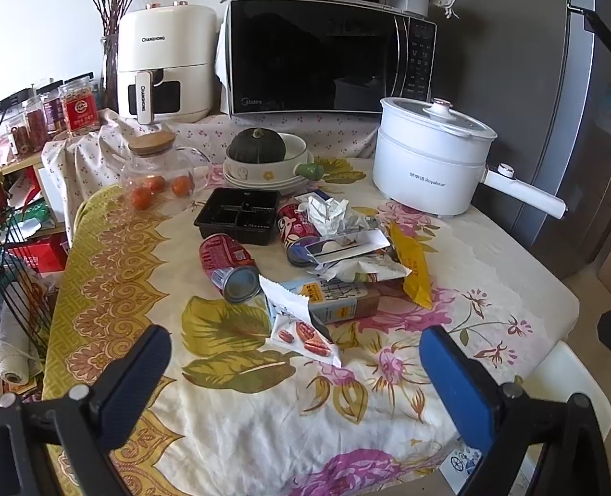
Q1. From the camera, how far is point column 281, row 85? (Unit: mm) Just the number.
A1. 517

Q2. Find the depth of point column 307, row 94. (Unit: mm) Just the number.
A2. 545

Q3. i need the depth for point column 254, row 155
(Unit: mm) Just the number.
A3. 475

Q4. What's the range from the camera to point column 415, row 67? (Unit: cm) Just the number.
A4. 53.6

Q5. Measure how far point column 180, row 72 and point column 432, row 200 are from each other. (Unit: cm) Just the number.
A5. 57.0

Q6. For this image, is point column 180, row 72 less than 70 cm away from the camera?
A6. Yes

